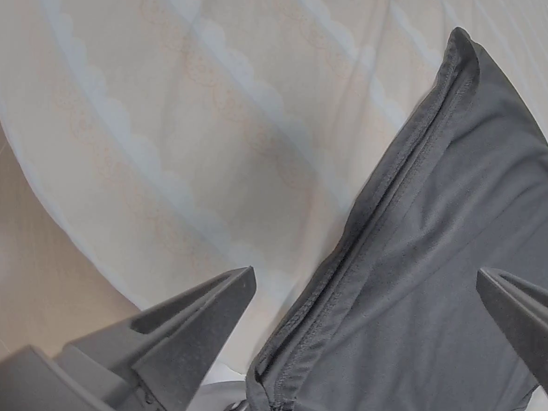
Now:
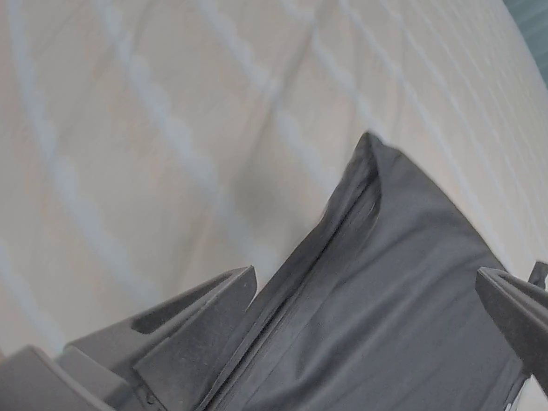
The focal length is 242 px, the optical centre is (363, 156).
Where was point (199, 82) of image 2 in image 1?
out of view
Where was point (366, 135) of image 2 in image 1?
[456, 29]
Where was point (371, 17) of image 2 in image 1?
out of view
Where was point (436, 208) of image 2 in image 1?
[511, 100]
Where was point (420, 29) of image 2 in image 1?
out of view
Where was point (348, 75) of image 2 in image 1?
out of view
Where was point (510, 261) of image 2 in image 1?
out of view
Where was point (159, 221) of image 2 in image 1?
[308, 75]
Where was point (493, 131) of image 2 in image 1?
[545, 54]
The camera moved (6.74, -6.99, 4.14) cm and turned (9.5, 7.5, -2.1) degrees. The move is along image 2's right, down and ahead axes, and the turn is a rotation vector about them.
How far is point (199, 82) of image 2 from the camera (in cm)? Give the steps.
Same point in image 1: out of view, so can't triangulate
Depth by eye ≈ 14.7 cm
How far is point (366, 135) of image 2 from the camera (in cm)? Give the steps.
Same point in image 1: (456, 29)
Lens distortion: too large to triangulate
Depth by eye ≈ 22.1 cm
